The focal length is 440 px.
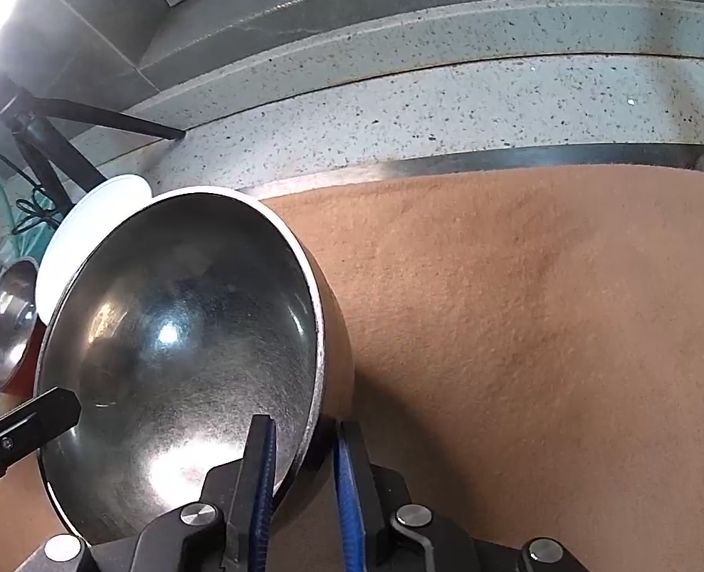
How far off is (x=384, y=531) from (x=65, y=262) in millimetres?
260

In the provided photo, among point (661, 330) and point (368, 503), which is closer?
point (368, 503)

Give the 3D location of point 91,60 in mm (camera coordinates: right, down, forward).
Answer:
(-237, -222, 320)

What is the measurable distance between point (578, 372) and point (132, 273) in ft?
0.668

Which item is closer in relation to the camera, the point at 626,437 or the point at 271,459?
the point at 271,459

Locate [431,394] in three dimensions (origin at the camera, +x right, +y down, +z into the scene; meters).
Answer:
(0.035, 0.047, 0.185)

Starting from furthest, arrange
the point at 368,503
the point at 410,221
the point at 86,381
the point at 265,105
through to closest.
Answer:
the point at 265,105
the point at 410,221
the point at 86,381
the point at 368,503

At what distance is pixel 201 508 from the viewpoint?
77mm

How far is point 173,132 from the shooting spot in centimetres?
38.8

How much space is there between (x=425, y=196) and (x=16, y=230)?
0.495 meters

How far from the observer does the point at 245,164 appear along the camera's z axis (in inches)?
13.57

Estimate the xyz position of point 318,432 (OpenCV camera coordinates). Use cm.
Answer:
(-0.8, 3.8, 11.0)

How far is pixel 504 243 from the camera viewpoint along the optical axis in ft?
0.656

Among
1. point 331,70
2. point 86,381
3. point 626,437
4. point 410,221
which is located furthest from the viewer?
point 331,70

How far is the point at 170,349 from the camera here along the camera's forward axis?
188mm

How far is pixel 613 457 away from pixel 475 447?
61 millimetres

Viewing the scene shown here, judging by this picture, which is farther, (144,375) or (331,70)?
(331,70)

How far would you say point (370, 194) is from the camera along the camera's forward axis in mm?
240

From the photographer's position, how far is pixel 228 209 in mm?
161

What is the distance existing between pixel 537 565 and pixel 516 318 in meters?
0.130

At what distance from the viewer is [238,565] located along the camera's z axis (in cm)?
6.5

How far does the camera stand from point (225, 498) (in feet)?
0.279

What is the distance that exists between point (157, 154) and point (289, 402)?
355mm
